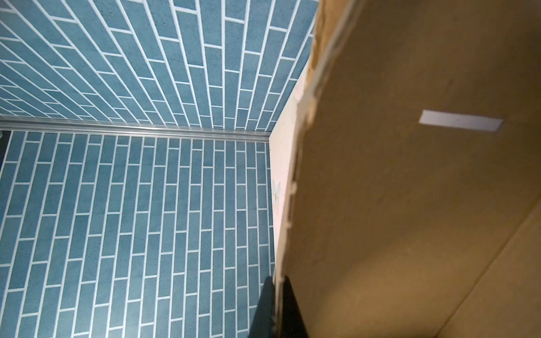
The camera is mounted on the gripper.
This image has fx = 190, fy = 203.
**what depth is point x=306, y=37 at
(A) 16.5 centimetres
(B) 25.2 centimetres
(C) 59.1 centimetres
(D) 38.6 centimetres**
(D) 38.6 centimetres

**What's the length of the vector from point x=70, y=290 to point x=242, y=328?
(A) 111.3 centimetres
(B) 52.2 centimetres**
(B) 52.2 centimetres

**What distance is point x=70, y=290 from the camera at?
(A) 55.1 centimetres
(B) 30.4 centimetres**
(A) 55.1 centimetres

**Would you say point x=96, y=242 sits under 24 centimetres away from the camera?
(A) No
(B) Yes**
(A) No

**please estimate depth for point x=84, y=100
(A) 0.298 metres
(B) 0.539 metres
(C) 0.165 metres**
(B) 0.539 metres

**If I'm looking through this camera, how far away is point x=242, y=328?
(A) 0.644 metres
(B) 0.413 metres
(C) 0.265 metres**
(A) 0.644 metres

